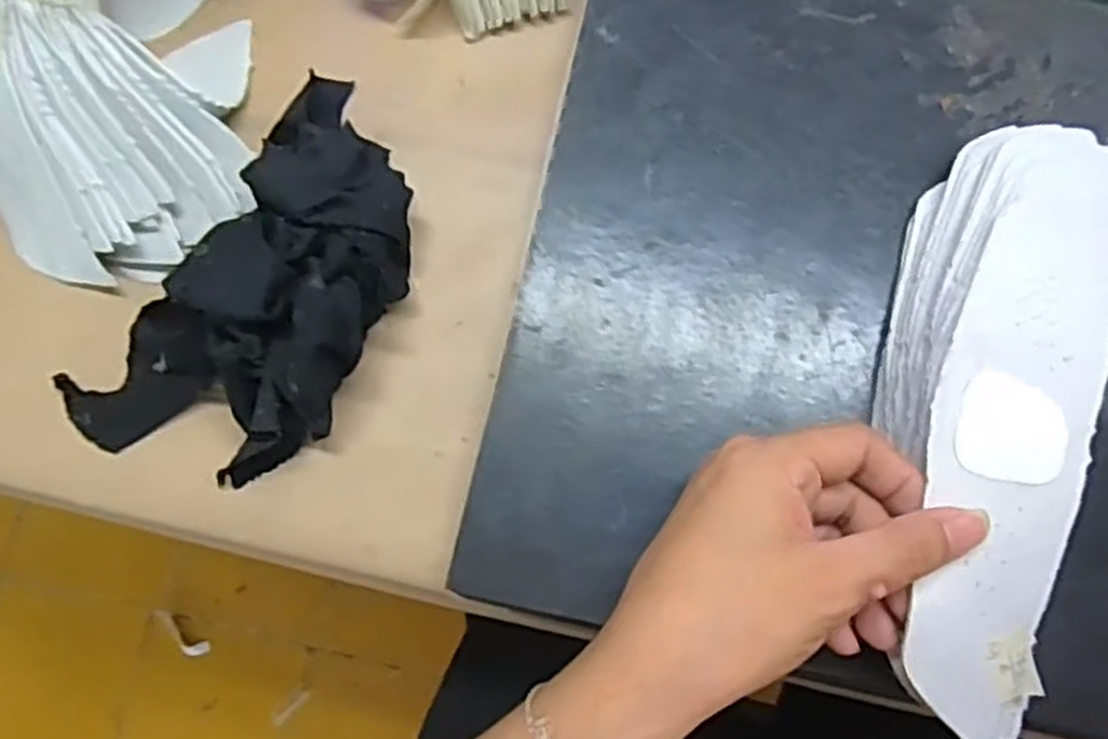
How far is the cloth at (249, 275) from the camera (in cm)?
33.1
